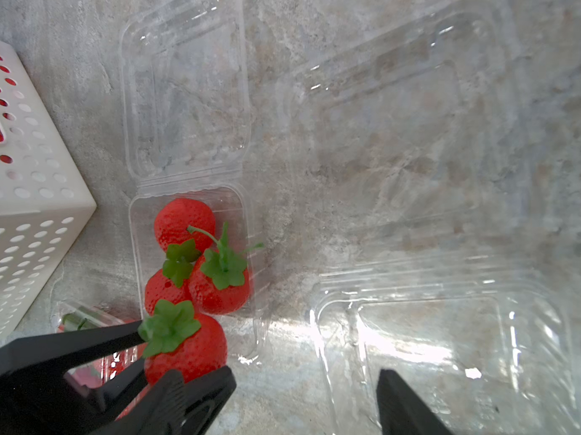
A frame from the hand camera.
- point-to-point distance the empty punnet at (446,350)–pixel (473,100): 12 cm
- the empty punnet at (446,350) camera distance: 15 cm
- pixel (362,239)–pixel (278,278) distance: 6 cm
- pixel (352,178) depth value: 16 cm
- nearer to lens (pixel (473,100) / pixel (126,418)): pixel (126,418)
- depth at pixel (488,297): 14 cm
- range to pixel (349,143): 16 cm
